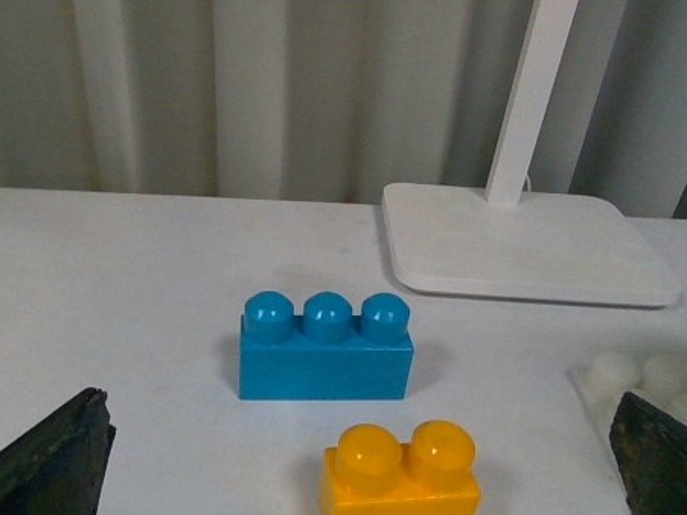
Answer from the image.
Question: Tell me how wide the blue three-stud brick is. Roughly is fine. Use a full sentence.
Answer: A gripper closing on the blue three-stud brick needs an opening of about 0.06 m.

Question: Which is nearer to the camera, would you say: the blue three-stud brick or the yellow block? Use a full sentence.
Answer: Checking the blue three-stud brick against the yellow block, the one with less depth is the yellow block.

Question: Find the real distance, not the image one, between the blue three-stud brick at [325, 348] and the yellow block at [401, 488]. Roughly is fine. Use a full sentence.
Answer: From the blue three-stud brick to the yellow block it is 0.10 m.

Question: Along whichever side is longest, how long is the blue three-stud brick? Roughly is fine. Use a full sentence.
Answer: Physically, the blue three-stud brick is about 0.10 m in length.

